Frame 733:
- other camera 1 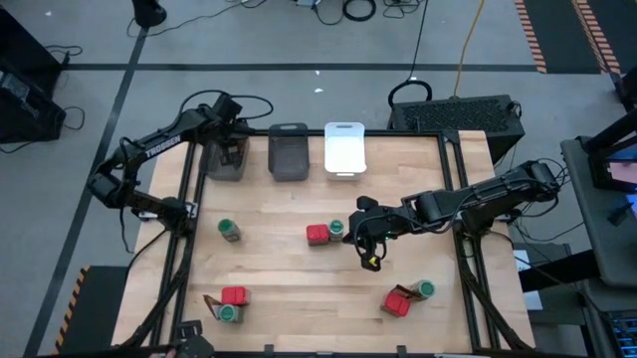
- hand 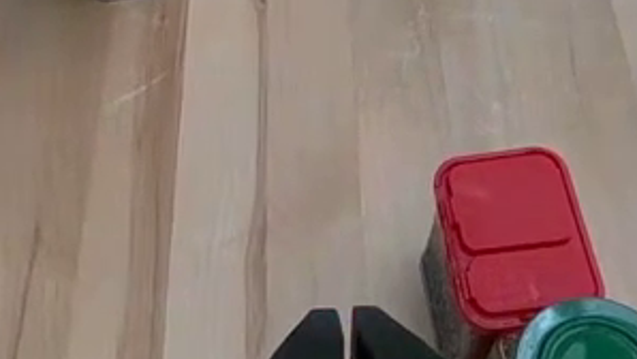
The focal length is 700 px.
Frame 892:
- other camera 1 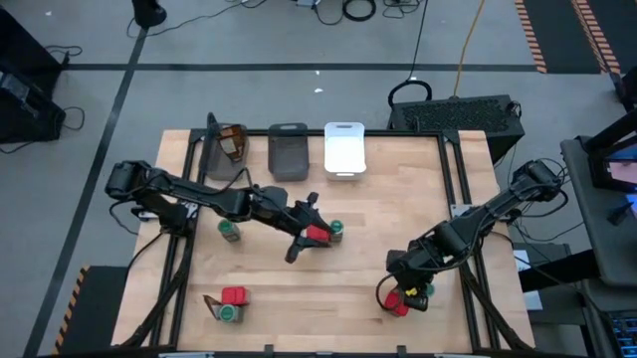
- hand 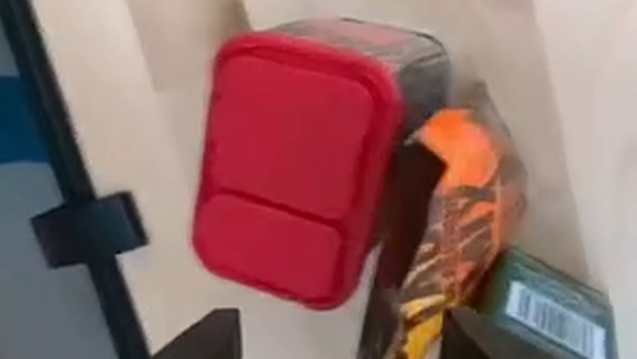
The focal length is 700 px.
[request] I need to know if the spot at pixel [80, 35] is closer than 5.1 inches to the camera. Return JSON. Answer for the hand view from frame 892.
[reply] {"estimate": false}
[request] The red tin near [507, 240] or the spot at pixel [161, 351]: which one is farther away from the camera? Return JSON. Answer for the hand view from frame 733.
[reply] {"estimate": "spot at pixel [161, 351]"}
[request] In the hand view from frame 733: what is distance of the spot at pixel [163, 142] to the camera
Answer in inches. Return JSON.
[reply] {"estimate_in": 14.4}
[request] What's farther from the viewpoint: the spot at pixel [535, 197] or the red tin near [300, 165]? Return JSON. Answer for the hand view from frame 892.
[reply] {"estimate": "spot at pixel [535, 197]"}
